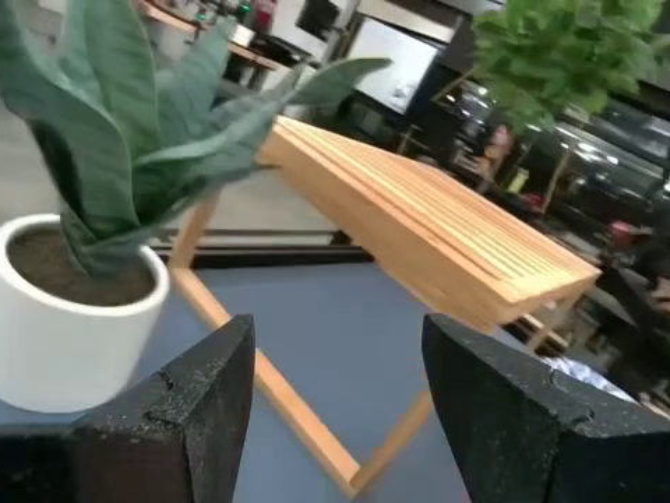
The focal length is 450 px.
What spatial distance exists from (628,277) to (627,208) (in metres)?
3.509

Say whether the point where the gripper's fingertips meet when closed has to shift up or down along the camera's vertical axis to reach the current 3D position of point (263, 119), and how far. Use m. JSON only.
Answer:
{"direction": "up", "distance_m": 0.078}

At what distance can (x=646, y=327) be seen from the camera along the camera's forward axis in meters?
0.646

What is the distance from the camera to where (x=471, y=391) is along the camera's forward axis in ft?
0.276

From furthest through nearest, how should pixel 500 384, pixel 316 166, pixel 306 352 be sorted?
1. pixel 306 352
2. pixel 316 166
3. pixel 500 384

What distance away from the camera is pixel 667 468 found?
0.047 metres

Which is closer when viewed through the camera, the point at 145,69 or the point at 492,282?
the point at 145,69

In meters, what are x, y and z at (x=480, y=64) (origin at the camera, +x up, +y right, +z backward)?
(0.264, 0.205, -0.660)

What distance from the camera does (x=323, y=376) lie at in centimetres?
38.8

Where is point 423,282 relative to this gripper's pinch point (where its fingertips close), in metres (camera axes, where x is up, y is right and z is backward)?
(0.002, 0.049, -0.154)

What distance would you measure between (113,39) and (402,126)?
3.877 m

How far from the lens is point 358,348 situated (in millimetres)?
461

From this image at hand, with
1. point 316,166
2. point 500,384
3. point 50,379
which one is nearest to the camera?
point 500,384

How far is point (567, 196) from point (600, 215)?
11.28 inches

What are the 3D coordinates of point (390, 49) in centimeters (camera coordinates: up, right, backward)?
(179.2, 47.9, -407.3)

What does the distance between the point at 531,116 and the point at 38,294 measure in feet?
1.955

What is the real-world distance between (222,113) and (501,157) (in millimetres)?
3605

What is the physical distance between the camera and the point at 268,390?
0.331 m

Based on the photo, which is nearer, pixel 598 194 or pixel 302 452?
pixel 302 452

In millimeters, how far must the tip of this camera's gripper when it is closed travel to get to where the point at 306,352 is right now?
306

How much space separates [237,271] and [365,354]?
0.156 m

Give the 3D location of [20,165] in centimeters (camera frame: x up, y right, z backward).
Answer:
(36.4, -133.3, -180.2)

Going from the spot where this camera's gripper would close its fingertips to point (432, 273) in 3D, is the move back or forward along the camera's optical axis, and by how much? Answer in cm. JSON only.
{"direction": "forward", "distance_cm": 15.1}

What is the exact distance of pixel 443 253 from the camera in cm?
25.7

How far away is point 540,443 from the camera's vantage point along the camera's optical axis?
6.5cm

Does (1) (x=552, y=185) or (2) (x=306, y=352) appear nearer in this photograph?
(2) (x=306, y=352)

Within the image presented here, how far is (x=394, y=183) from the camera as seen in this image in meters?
0.364
